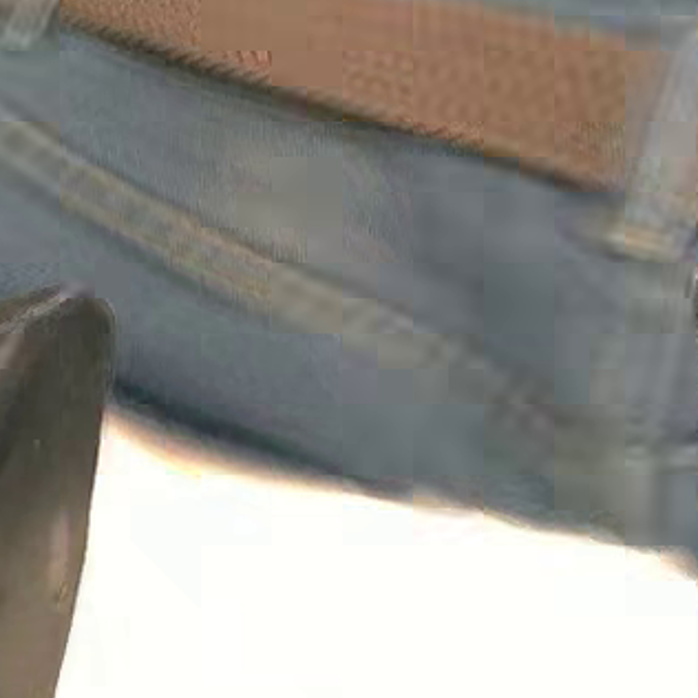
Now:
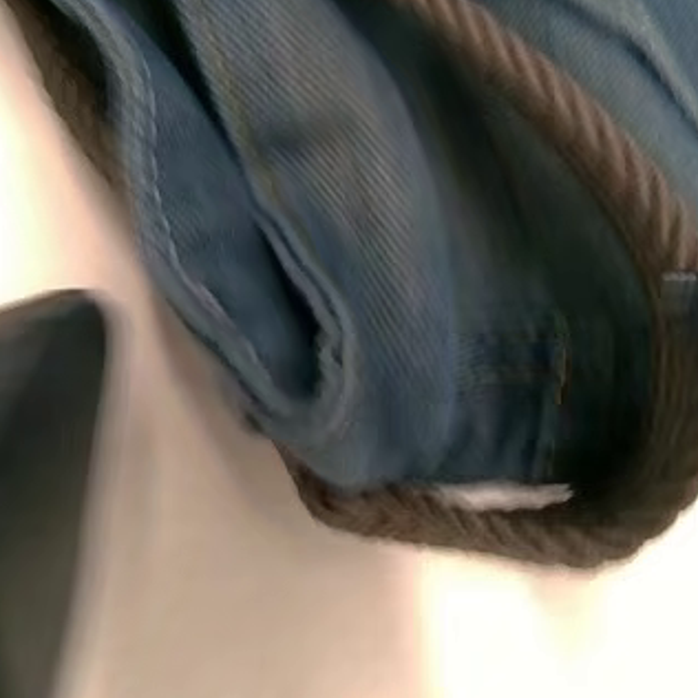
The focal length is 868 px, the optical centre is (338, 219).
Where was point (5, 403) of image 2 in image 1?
on the gripper
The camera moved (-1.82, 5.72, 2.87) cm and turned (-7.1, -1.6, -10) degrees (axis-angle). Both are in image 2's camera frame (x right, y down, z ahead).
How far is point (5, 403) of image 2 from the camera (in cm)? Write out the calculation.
In image 1: it moves with the camera, so can't triangulate
Depth by eye ~ 7.0 cm
